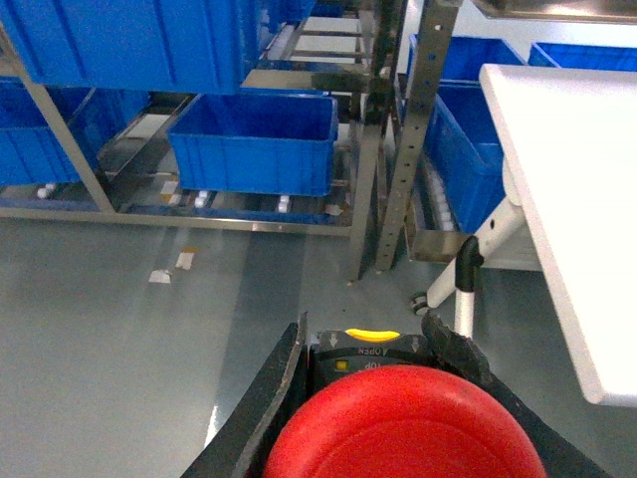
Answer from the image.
From where the picture was taken, the red button at [398, 423] is about 6 centimeters away.
Point [577, 306] lies at roughly 35 centimeters from the camera.
The caster at [420, 304] appears at a camera distance of 113 centimeters.
Point [421, 18] has a depth from the camera of 71 centimeters.
Point [403, 219] sits 104 centimeters from the camera.
